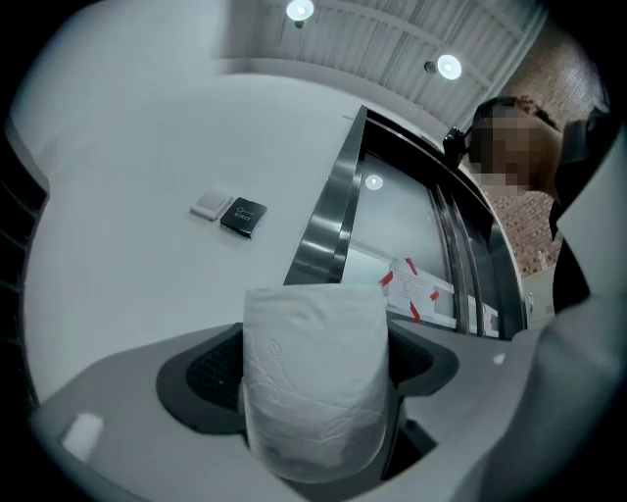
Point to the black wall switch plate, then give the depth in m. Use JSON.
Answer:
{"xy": [243, 216], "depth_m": 0.335}

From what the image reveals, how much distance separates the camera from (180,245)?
27.7cm

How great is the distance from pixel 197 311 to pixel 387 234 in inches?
30.52

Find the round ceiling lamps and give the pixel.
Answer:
(449, 67)

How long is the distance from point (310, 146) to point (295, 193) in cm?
31.2

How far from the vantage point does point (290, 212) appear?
382 mm

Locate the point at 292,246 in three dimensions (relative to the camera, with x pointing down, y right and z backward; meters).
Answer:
(-0.009, -0.048, -0.343)

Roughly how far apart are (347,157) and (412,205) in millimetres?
673

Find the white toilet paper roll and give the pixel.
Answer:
(313, 382)

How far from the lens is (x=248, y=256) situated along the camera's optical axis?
1.019ft

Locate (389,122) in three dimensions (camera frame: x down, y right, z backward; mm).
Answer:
(-1451, 861, -1245)

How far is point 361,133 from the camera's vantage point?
2.262ft

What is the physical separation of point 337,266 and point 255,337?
0.477 meters

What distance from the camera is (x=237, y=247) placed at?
0.312 meters

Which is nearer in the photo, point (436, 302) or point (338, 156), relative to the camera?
point (338, 156)

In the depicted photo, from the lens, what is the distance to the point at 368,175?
89.3cm

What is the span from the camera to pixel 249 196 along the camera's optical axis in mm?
372

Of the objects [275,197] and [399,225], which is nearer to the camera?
[275,197]

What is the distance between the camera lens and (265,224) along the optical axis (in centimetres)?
35.1
